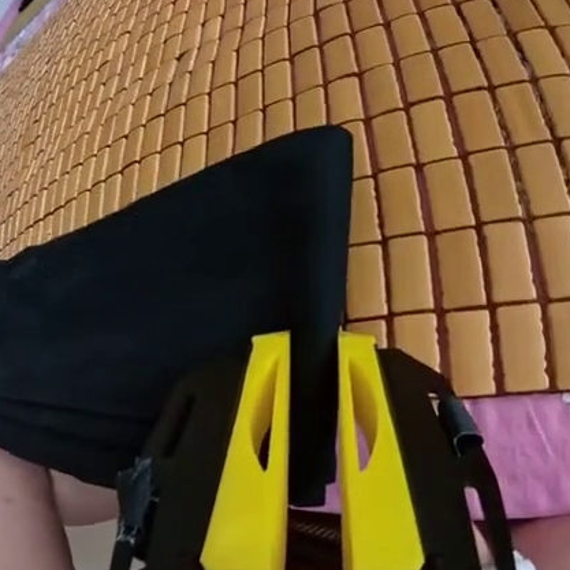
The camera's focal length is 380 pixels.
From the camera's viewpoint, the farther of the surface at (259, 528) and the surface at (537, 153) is the surface at (537, 153).
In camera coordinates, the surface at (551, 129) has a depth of 174 mm.
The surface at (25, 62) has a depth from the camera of 718 mm.
